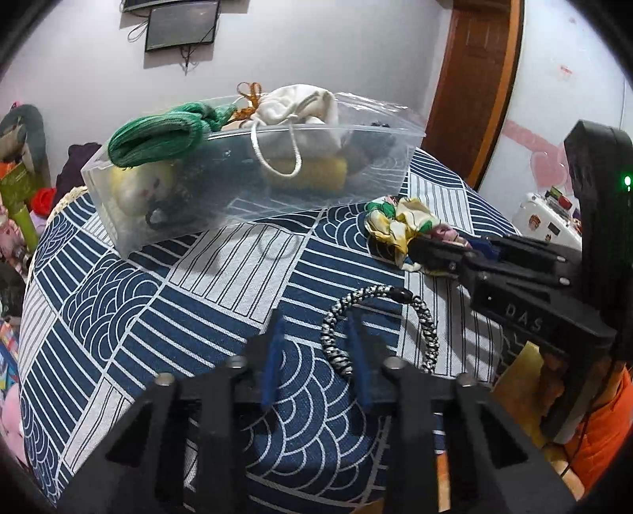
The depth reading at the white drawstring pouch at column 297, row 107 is 15.0 cm.
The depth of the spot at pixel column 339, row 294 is 14.0 cm.
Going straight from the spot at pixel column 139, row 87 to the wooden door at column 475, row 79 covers 237.7 cm.
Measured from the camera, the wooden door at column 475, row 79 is 126.5 cm away.
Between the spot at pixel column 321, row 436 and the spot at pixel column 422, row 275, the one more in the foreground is the spot at pixel column 321, row 436.
